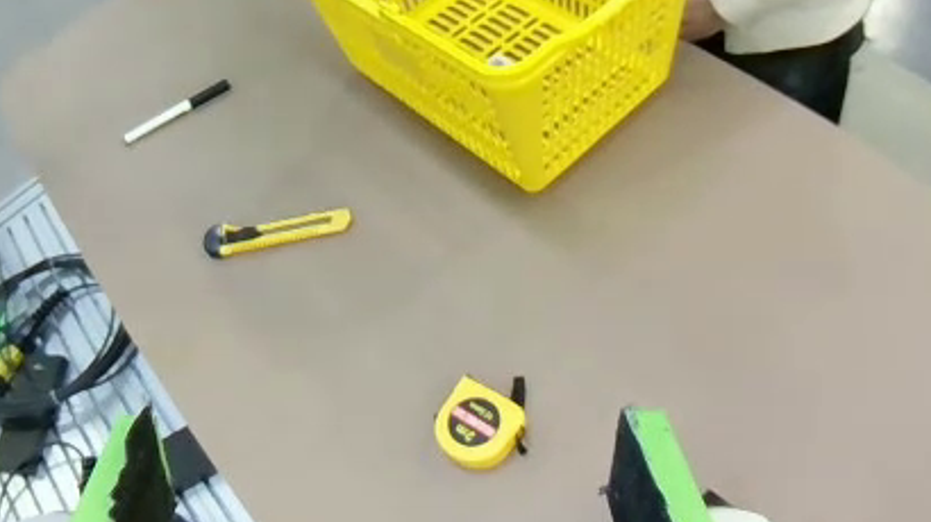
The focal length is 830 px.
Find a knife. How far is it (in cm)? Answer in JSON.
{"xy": [278, 232], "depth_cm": 75.7}
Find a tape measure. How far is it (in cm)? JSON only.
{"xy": [480, 421], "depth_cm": 57.7}
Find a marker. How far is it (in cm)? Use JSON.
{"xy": [178, 112], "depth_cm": 91.0}
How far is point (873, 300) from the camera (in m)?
0.564
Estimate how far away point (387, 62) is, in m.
0.756
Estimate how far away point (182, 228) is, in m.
0.806
